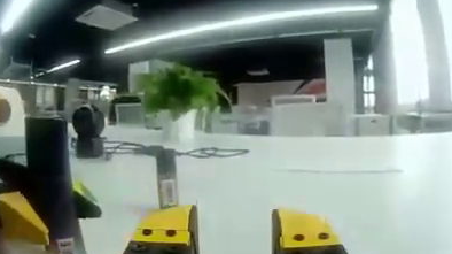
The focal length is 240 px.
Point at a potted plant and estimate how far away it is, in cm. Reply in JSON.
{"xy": [178, 91], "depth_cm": 88.3}
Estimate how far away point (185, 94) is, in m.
0.887
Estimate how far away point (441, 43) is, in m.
1.701
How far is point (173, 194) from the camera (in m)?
0.262
